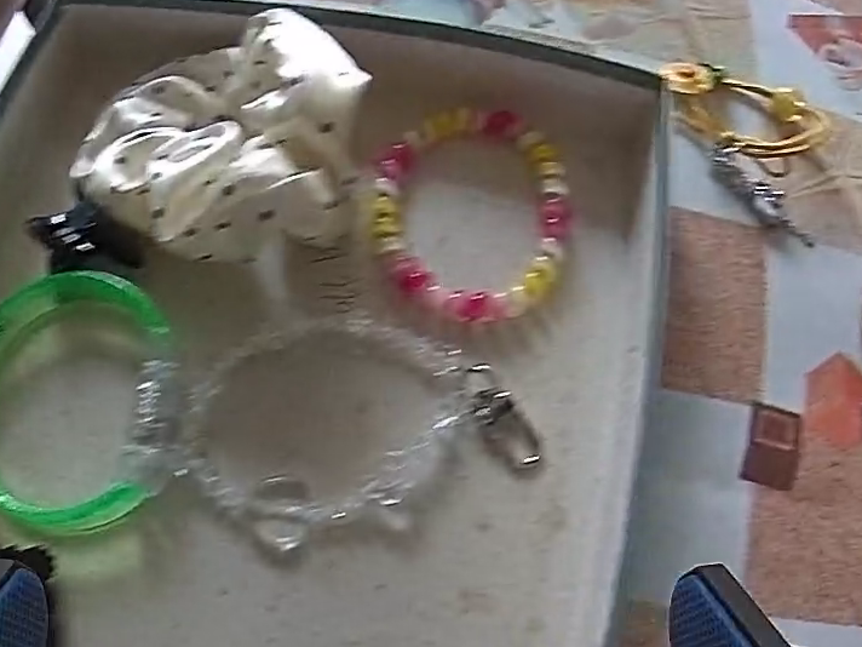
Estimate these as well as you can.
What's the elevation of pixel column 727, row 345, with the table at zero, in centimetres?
Its height is 0.0 centimetres.
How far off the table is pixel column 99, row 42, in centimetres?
Its height is 1.9 centimetres.
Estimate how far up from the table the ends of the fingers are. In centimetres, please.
The tips are 7.9 centimetres up.
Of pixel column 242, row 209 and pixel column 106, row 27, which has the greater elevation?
It's pixel column 242, row 209.
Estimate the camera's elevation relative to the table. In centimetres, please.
It's 21.4 centimetres up.
